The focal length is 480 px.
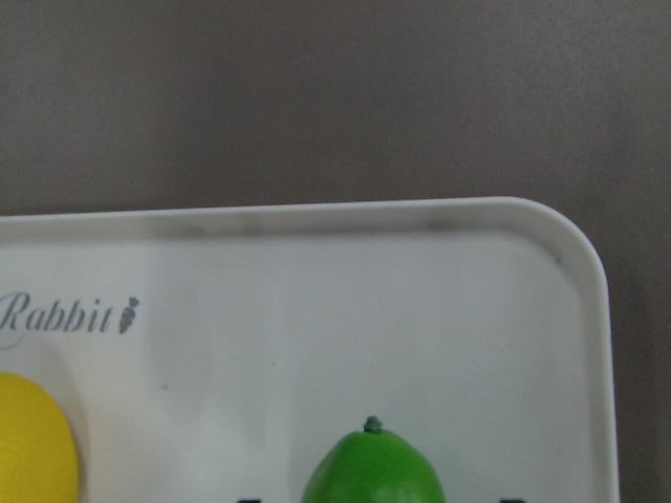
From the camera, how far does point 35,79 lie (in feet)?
0.842

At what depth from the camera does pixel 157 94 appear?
0.236m

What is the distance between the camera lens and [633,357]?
0.564 ft

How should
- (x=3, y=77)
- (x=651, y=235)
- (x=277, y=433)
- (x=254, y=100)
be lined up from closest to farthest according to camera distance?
(x=651, y=235) → (x=277, y=433) → (x=254, y=100) → (x=3, y=77)

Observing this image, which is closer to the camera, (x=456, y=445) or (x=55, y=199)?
(x=456, y=445)

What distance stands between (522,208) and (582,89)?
0.055m

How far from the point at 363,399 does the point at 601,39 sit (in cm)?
17.0

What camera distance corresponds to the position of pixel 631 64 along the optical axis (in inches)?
7.31

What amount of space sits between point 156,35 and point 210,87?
1.73 inches

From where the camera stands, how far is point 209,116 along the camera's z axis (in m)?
0.227

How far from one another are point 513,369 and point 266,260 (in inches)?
4.23

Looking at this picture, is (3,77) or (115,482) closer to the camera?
(115,482)

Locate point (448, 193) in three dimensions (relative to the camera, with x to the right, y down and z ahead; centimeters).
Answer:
(4.5, -2.3, 19.6)

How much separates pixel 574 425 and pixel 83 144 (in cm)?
25.1

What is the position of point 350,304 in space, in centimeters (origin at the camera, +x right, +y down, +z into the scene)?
(0.6, 2.2, 19.7)

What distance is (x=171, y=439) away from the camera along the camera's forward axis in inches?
8.19

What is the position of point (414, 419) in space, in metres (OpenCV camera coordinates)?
(0.030, 0.065, 0.185)

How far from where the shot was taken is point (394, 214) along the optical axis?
194mm

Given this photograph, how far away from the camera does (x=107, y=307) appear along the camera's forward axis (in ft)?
0.738

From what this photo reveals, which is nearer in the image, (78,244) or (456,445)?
(456,445)

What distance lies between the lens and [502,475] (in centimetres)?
17.5

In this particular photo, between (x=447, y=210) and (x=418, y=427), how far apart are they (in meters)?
0.084

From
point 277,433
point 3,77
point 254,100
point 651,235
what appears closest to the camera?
point 651,235
